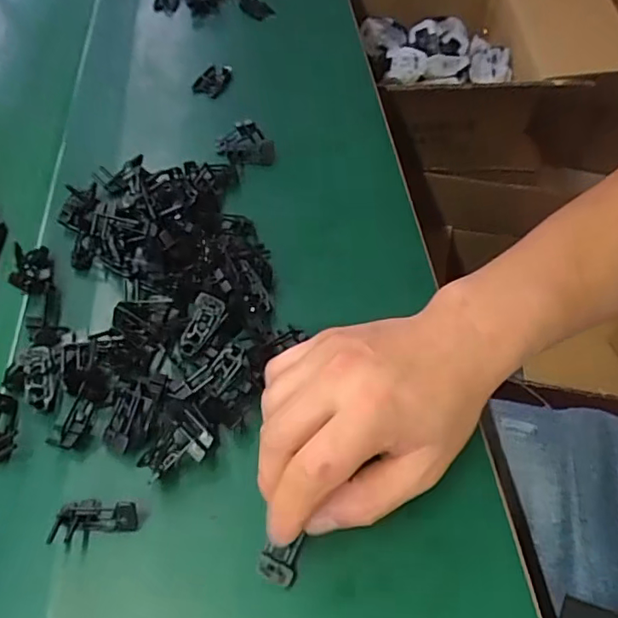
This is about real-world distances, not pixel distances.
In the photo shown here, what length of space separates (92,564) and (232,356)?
0.138 meters

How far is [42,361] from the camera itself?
339mm

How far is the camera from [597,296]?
33.1 cm

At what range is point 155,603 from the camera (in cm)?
27.5

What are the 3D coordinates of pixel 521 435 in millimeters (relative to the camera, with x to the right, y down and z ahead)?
(172, 102, 438)

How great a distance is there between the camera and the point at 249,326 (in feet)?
1.213

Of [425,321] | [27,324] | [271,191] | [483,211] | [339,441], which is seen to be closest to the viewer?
[339,441]

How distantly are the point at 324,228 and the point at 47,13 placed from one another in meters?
0.531

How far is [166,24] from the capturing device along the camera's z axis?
58.5cm

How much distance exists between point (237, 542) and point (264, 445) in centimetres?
6.1

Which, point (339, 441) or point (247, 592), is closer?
point (339, 441)

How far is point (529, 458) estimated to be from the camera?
42.3 cm

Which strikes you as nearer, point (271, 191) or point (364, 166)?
point (271, 191)

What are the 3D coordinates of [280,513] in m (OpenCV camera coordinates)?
(-0.014, 0.100, 0.263)

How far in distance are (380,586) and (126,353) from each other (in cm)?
20.7

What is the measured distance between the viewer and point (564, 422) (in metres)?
0.449

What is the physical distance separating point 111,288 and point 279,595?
0.811 ft

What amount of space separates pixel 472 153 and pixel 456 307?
806 mm

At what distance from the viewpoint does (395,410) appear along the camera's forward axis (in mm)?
261

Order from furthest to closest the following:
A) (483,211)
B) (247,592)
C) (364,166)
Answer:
1. (483,211)
2. (364,166)
3. (247,592)

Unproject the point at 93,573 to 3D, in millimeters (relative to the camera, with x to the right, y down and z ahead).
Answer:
(-114, 139, 285)

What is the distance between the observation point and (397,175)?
475 mm
